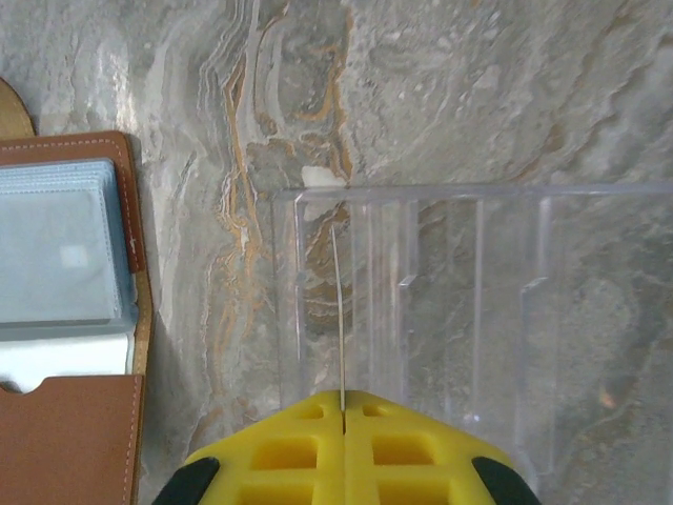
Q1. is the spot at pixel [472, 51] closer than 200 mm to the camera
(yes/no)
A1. yes

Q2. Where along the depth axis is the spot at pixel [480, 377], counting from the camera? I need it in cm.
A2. 16.9 cm

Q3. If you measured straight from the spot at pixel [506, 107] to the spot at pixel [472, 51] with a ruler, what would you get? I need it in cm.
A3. 2.5 cm

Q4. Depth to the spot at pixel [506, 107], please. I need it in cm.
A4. 15.4 cm

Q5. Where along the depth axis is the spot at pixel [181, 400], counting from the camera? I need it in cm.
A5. 18.2 cm

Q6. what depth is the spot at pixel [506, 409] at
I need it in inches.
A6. 6.7 in

